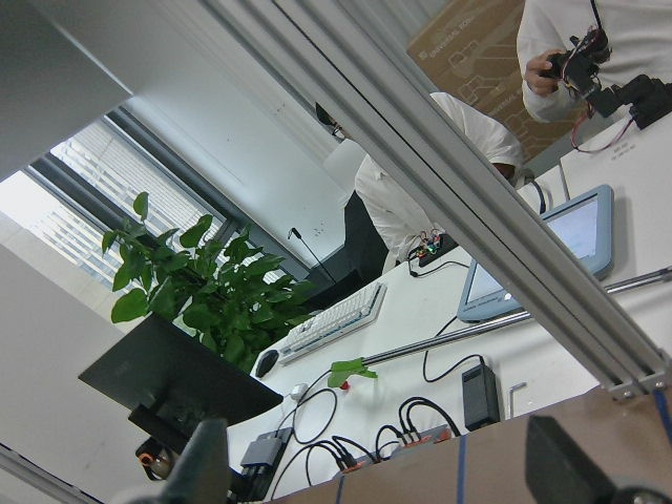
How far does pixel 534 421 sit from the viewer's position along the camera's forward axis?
0.14 m

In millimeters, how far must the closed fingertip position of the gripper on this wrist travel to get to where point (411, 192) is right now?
276

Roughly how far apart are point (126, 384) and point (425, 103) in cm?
100.9

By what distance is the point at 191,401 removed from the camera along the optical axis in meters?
1.07

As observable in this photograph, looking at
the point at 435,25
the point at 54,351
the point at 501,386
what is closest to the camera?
the point at 501,386

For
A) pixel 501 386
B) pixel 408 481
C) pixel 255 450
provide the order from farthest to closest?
pixel 255 450
pixel 501 386
pixel 408 481

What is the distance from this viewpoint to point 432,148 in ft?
1.25

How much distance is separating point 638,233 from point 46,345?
2.40m

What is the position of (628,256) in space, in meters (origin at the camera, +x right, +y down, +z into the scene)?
(0.441, 0.007, 0.741)

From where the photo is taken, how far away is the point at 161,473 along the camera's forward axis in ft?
4.10

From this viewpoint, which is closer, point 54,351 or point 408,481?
point 408,481

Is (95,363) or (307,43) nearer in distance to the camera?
(307,43)

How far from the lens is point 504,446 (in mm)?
576

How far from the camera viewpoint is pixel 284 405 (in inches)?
51.16

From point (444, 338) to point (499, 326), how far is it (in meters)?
0.10

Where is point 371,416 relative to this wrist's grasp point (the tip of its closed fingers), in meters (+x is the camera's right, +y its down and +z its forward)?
(0.053, 0.266, 0.803)

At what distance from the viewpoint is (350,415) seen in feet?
3.37

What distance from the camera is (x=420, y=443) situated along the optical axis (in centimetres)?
75.4

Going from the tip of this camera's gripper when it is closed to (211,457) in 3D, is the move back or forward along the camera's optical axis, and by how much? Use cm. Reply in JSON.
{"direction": "back", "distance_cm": 3.4}

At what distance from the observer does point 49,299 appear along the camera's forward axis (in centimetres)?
238.4

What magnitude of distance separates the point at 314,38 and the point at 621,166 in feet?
2.54

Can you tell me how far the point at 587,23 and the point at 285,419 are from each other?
1.24 m

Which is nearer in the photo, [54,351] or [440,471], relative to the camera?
[440,471]

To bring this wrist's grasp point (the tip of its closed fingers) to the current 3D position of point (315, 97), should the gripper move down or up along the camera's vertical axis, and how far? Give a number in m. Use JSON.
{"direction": "up", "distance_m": 0.178}

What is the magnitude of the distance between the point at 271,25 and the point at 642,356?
1.437ft

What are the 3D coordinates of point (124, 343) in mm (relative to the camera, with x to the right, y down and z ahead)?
(-433, 186, 989)

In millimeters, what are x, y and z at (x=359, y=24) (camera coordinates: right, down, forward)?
(15, -164, 351)
